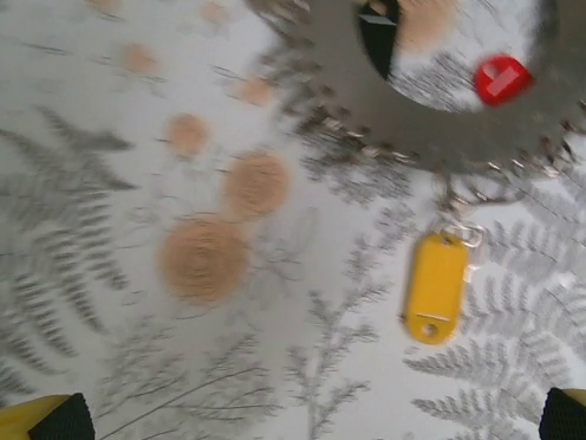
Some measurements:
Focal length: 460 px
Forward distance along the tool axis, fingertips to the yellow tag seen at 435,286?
10.3 centimeters
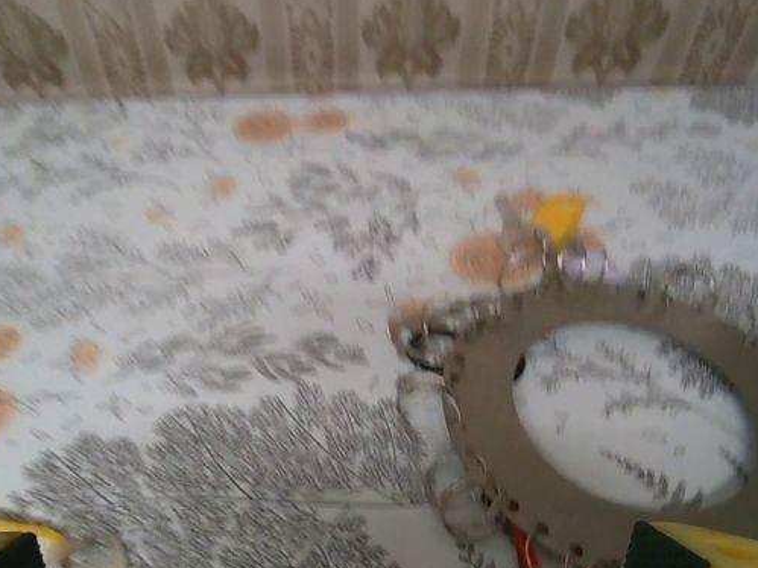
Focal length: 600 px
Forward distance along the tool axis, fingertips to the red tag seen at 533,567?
6.8 centimeters
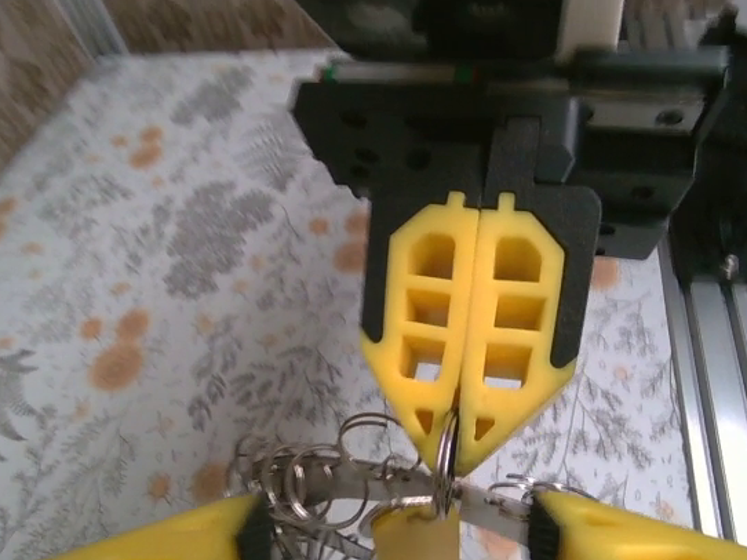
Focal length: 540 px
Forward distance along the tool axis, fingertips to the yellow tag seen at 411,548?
2.3 centimeters
